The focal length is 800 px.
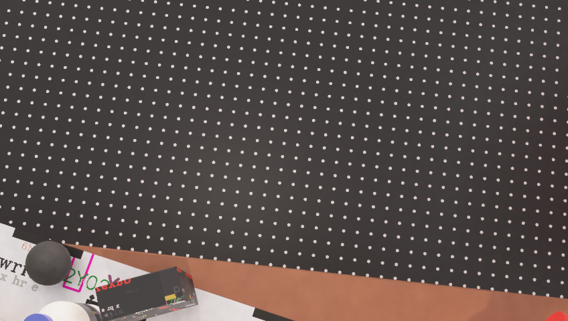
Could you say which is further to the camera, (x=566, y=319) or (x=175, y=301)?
(x=175, y=301)

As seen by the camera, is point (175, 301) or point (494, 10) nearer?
point (175, 301)

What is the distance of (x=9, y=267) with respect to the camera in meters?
1.046

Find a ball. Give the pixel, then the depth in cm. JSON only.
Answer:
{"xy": [48, 263], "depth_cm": 99.3}

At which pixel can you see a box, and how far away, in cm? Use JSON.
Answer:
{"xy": [147, 295], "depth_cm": 86.6}

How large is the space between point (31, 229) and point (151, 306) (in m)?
1.211

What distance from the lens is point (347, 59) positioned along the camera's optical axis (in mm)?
2078

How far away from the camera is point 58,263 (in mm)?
999

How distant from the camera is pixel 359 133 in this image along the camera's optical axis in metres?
2.038

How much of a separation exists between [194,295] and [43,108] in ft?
3.862

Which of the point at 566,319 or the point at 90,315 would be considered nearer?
the point at 566,319

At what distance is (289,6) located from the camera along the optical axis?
2105mm

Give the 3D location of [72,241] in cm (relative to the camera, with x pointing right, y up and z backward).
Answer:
(-52.1, -19.9, -197.1)

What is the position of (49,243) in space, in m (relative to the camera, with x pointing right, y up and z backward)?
(-0.296, -0.105, -1.011)

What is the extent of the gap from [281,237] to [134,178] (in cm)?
39.8

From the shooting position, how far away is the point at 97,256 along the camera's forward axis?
105.1 cm

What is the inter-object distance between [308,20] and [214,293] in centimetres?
119.5

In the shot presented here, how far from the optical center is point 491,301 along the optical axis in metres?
1.048

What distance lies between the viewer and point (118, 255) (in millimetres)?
1052
